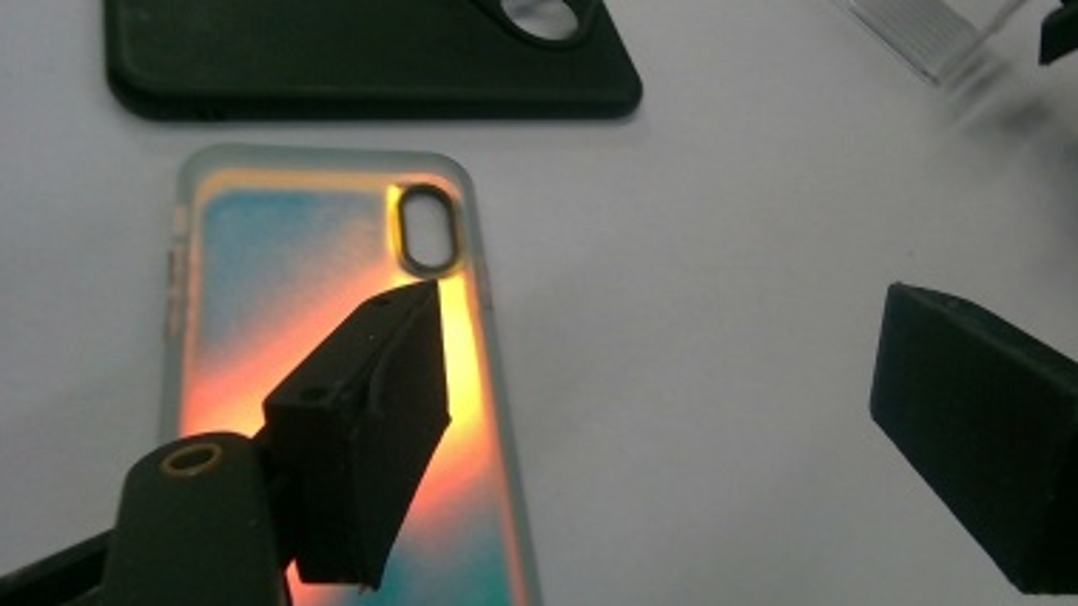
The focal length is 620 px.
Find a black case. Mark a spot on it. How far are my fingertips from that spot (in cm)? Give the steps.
Where the fingertips would meet: pixel (652, 324), depth: about 11.2 cm
Black case: pixel (351, 44), depth: about 19.1 cm
Forward = object depth - fingertip depth = 19.1 - 11.2 = 7.9 cm
Right of the fingertips: about -8.6 cm
Down from the fingertips: about -8.6 cm
Straight-line distance = sqrt(forward^2 + right^2 + down^2) = sqrt(7.9^2 + (-8.6)^2 + (-8.6)^2) = 14.5 cm
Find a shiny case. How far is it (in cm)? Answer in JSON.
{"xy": [277, 320], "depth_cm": 15.3}
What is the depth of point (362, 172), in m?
0.182
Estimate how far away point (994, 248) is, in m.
0.278
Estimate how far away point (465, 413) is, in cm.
15.8
